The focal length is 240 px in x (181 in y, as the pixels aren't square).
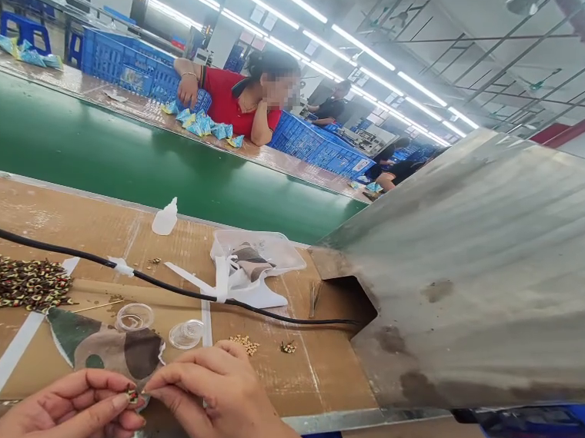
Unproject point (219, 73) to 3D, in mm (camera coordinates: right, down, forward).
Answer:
(-332, -854, 1146)

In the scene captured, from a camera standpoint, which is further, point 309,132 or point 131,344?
point 309,132

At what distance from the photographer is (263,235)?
0.502m

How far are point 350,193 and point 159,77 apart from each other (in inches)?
49.33

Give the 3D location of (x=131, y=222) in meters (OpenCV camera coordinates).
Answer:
(-0.272, 0.007, 0.370)

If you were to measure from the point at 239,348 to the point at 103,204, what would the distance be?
0.372 metres

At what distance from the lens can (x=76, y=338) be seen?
0.188 m

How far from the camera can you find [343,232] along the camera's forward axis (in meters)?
0.566

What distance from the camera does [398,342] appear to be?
0.382 meters

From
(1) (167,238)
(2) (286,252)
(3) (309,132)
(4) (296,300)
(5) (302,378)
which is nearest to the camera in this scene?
(5) (302,378)

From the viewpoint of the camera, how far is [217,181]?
4.971 ft

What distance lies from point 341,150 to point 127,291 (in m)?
1.645

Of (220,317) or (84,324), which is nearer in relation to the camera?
(84,324)

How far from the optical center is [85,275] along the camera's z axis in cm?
25.1

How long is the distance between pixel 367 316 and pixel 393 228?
23.4 cm

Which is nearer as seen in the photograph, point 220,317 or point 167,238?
point 220,317

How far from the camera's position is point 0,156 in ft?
2.032

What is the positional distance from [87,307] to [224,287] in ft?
0.549

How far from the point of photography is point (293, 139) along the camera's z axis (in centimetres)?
177.4

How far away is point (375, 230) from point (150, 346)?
441mm

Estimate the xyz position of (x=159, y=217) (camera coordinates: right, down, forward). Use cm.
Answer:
(-21.8, -0.5, 36.9)

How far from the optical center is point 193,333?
242mm

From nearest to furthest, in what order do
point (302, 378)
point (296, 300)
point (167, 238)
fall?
point (302, 378), point (167, 238), point (296, 300)
